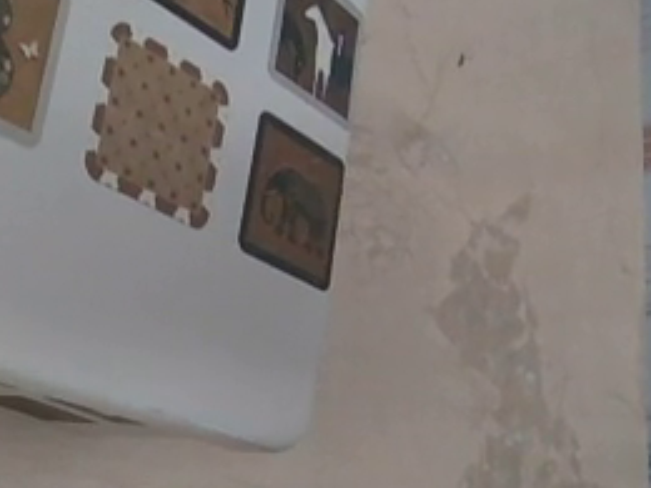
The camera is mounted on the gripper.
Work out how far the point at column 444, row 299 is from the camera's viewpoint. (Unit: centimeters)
48.5
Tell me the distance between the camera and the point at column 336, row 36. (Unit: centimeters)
29.3
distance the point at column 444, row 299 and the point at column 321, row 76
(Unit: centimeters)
22.1
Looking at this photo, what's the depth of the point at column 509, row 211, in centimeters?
54.3
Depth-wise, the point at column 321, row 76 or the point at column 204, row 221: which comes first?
point at column 204, row 221
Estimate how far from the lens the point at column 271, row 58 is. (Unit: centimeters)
26.9
